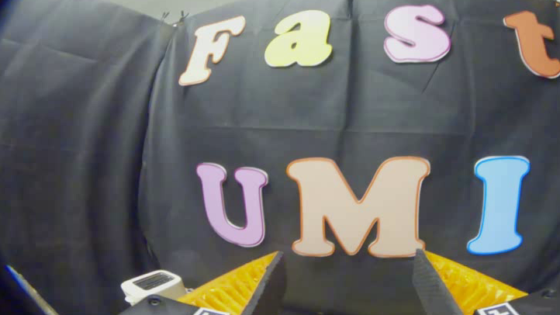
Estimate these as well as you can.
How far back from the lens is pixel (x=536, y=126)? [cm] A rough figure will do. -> Approximately 40 centimetres.
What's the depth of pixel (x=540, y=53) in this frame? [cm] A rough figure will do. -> That's 37 centimetres.
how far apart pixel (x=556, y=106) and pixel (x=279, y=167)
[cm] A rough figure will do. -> About 84 centimetres.
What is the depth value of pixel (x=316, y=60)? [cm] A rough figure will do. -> 69 centimetres or so.
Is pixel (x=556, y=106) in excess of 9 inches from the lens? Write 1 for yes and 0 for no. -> 1
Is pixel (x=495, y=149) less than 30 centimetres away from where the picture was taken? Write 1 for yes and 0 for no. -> 0
